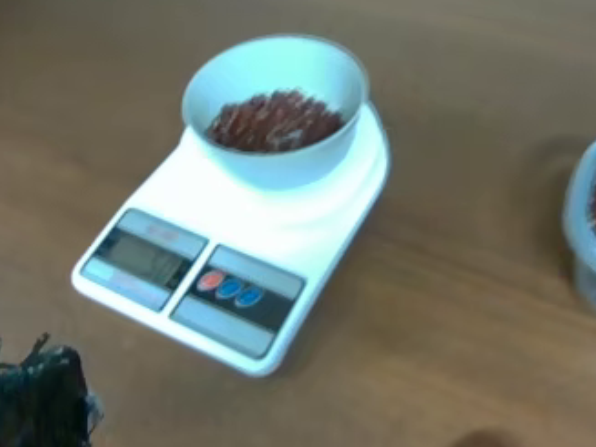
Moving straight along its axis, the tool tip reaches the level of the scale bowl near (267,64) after 14.0 inches.
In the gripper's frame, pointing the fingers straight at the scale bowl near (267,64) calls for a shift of 3.3 inches to the left and 1.7 inches down.
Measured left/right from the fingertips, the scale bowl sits 3.3 inches to the left.
